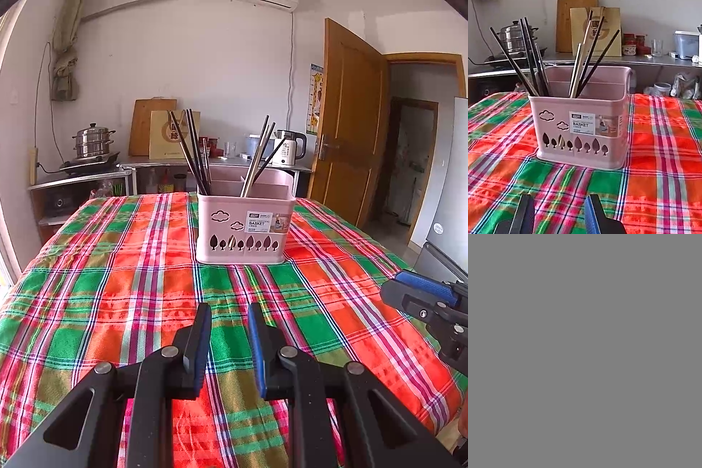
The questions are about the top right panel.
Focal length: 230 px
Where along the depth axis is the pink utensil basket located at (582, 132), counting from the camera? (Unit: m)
Its depth is about 0.338 metres.

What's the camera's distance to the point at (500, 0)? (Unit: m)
That's 1.635 metres.

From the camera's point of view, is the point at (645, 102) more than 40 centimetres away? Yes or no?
Yes.

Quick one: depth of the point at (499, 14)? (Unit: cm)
About 168.4 centimetres.

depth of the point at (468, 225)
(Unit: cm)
Around 23.3 centimetres.

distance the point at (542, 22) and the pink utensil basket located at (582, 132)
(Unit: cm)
Approximately 156.7 centimetres.

